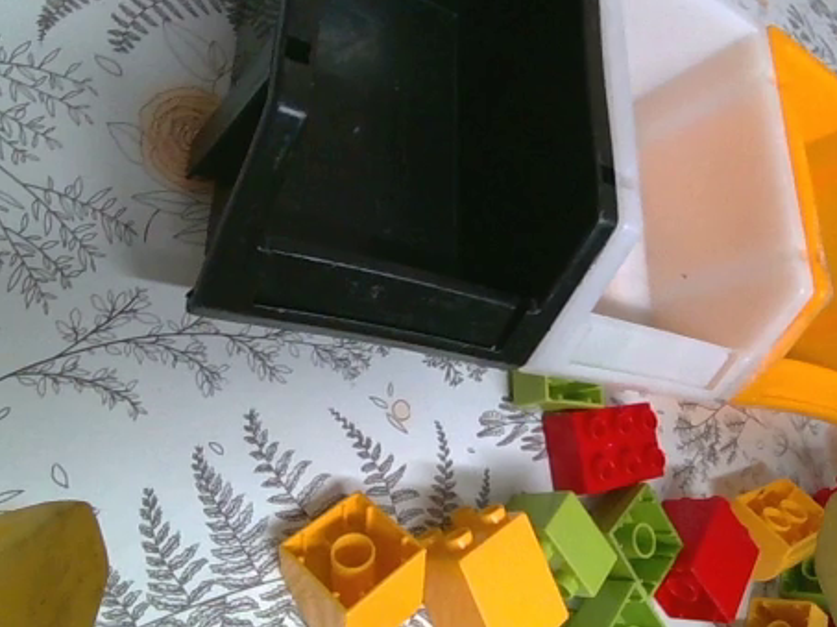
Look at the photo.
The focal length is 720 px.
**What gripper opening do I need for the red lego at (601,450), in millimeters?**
31

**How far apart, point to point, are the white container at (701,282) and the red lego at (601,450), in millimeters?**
102

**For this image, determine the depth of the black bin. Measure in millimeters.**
292

